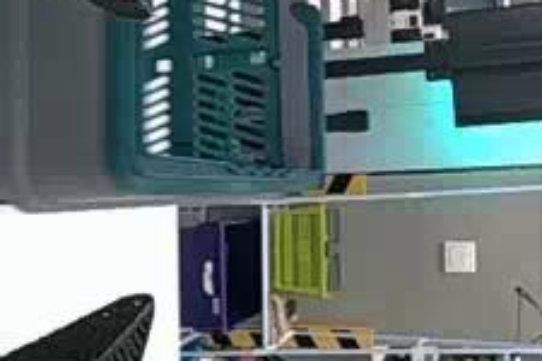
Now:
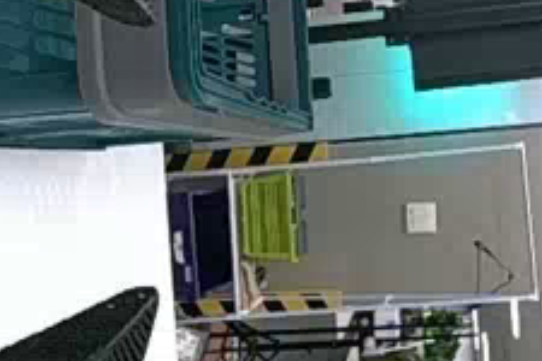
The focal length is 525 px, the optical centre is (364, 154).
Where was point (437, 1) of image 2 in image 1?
[482, 35]
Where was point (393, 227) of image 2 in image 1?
[431, 265]
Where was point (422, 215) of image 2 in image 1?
[461, 254]
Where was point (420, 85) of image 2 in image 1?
[460, 121]
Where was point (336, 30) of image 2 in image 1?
[370, 63]
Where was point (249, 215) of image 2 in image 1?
[281, 247]
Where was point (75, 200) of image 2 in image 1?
[69, 253]
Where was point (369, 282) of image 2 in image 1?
[404, 321]
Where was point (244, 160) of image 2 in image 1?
hidden
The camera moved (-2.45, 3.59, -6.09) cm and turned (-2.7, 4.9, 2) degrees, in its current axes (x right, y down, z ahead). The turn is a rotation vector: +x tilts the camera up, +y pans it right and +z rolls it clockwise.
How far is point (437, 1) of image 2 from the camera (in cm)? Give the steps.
In image 1: (482, 35)
Lens distortion: small
Without the rotation = (482, 35) rotated by (2.7, -4.9, -2) degrees = (432, 7)
Shift in y = 7 − 1 = 6 px, too small to triangulate
Depth ≈ 150.6 cm
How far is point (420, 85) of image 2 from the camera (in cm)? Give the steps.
In image 1: (460, 121)
Lens distortion: small
Without the rotation = (460, 121) rotated by (2.7, -4.9, -2) degrees = (413, 94)
Shift in y = 94 − 85 = 9 px, too small to triangulate
Depth ≈ 161.7 cm
